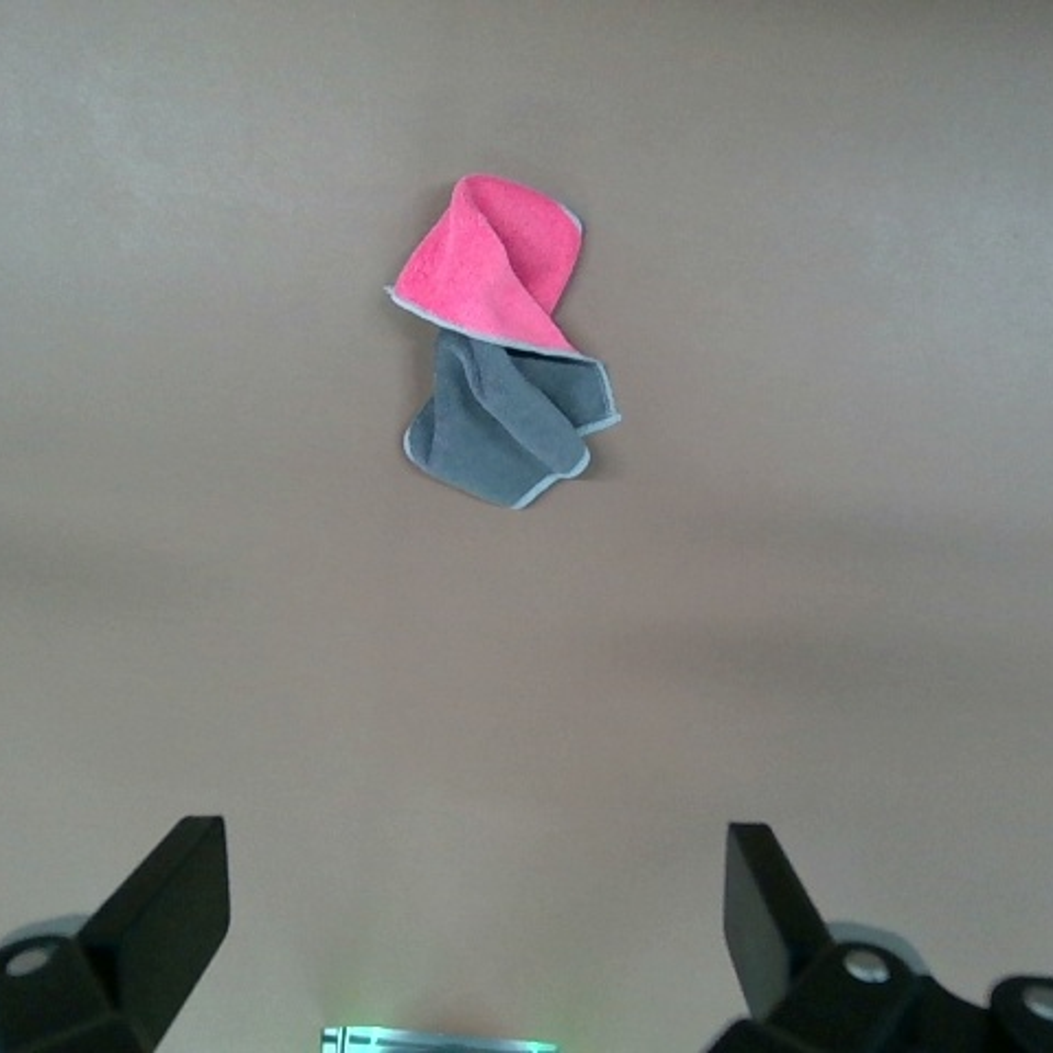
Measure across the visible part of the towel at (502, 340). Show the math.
Actual size: about 21.1 cm
Opposite edges: (487, 176), (519, 508)
Size in pixels = sqrt((519 - 487)^2 + (508 - 176)^2) = 334 px
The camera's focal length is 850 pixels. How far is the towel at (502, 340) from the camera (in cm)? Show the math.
Depth = focal length * actual size / size in pixels = 850 * 21.1 / 334 = 53.7 cm
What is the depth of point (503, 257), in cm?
49.0
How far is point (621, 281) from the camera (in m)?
0.548
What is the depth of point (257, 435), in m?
0.568
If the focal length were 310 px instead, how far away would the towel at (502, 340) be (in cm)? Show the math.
Depth = focal length * actual size / size in pixels = 310 * 21.1 / 334 = 19.6 cm
